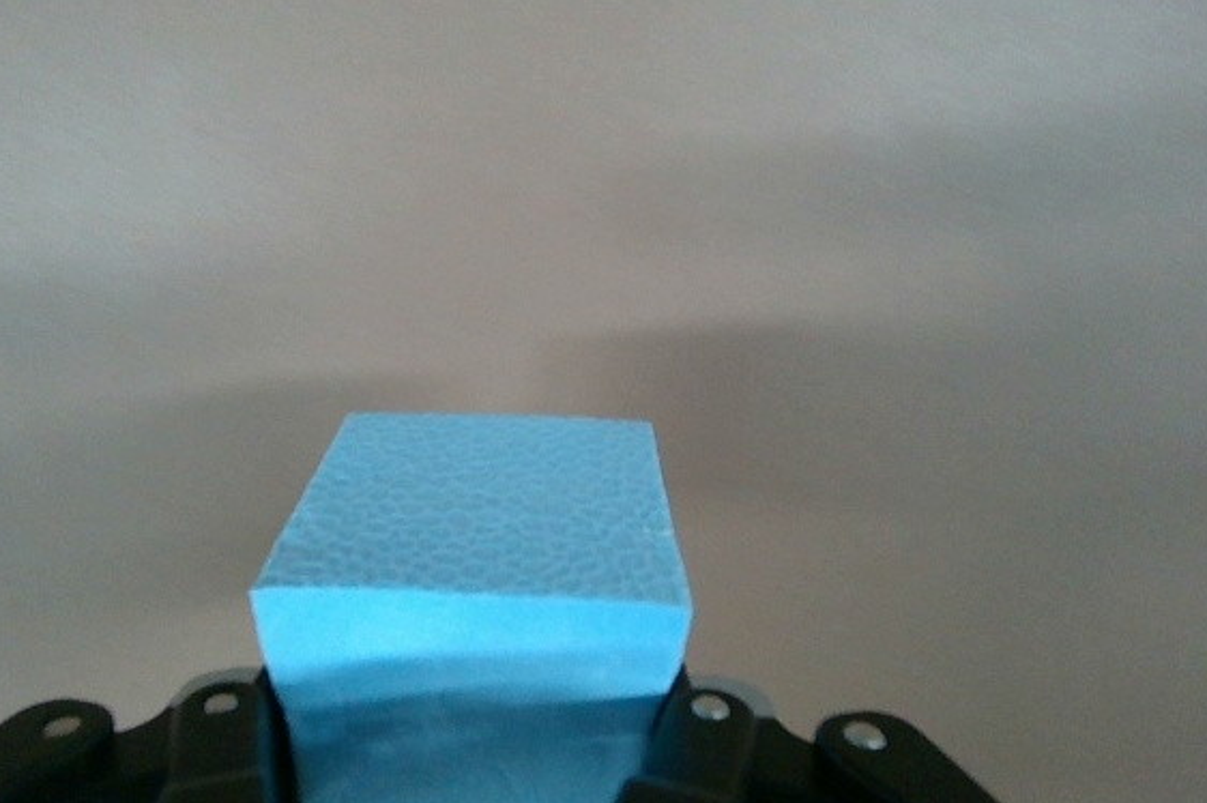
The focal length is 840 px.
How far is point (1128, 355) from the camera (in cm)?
27.2
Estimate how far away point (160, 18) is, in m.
0.251
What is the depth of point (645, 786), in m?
0.092
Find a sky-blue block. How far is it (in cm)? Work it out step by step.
Position in the image: (473, 593)
Endpoints: (258, 635), (686, 635)
Apparent span = 686 - 258 = 428 px
Real span ≈ 5.9 cm
Distance from the camera = focal length × real span / apparent span = 840 × 5.9 / 428 = 11.6 cm
